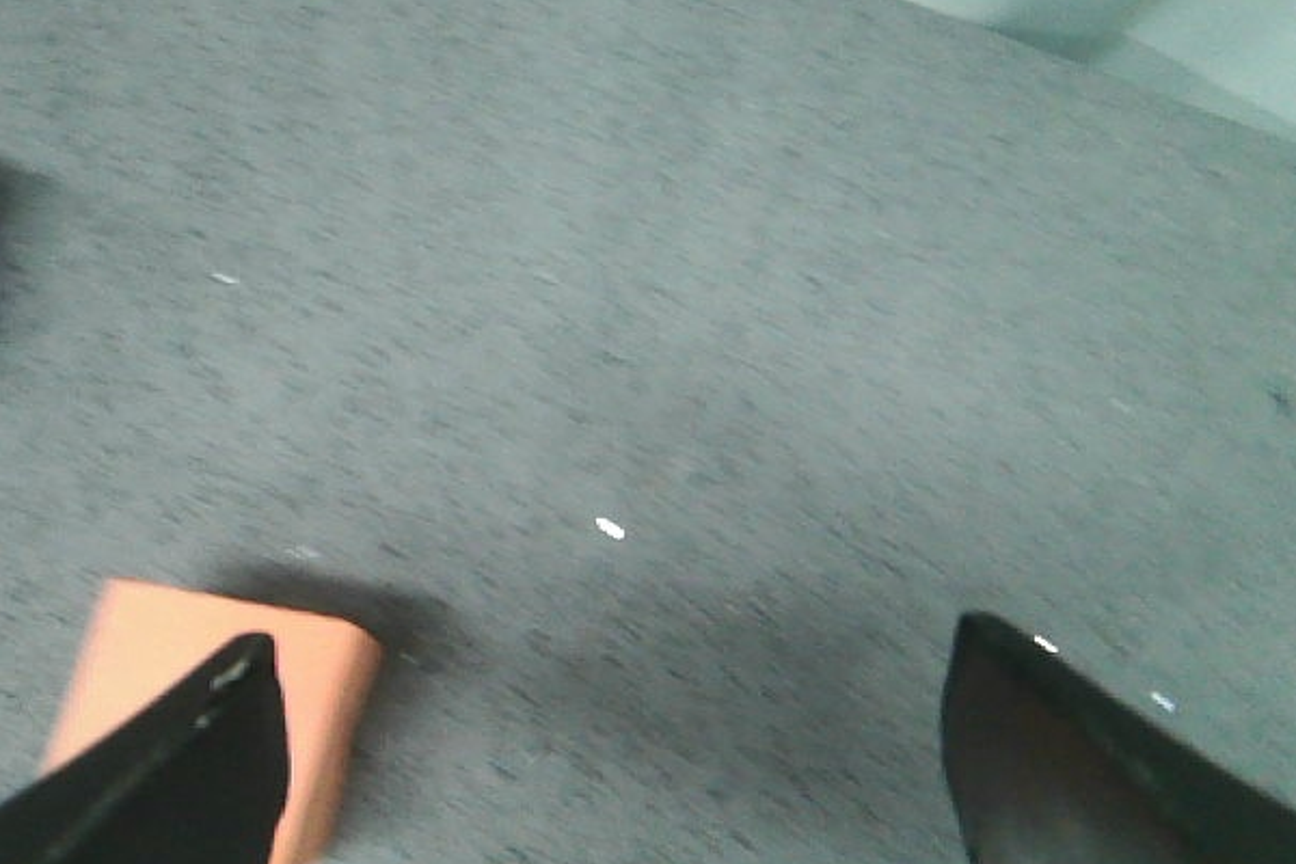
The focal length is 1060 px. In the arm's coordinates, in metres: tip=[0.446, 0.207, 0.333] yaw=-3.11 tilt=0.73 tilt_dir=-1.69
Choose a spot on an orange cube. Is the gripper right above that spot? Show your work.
Orange cube: pixel (165, 644)
Spot straight below the gripper: (547, 779)
Gap right in the image ~ -0.093 m
Gap up in the image ~ 0.029 m
Image right, in the arm's axes = (cos(yaw), sin(yaw)) = (cos(-3.11), sin(-3.11)) = (-1.000, -0.032)
Image up, in the arm's axes = (-sin(yaw), cos(yaw)) = (0.032, -1.000)
Move = gap right * image right + gap up * image up = -0.093 * (-1.000, -0.032) + 0.029 * (0.032, -1.000) = (0.094, -0.026) m
Target = tip + move = (0.446, 0.207) + (0.094, -0.026) = (0.540, 0.181) m
Length of the move = sqrt(0.094**2 + (-0.026)**2) = 0.098 m
Lined up (within 0.02 m)? 0.098 >= 0.02, so no
